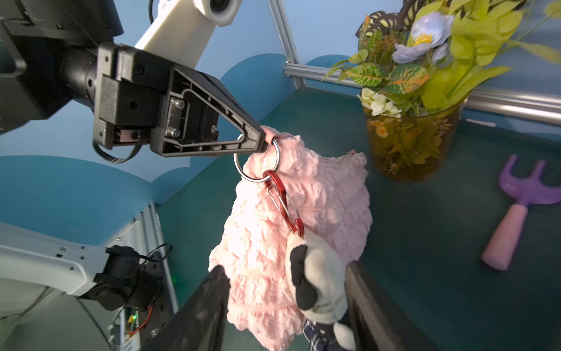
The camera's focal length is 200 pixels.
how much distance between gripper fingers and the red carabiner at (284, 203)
2.4 inches
